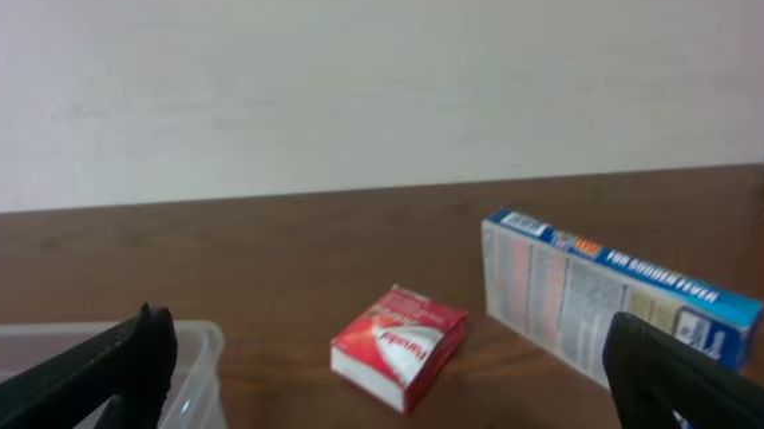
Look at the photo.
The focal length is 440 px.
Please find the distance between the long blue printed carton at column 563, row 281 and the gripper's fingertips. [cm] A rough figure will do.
24
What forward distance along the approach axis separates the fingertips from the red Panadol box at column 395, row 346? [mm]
160
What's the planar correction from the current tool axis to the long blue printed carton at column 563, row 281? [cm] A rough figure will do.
right by 12, then down by 11
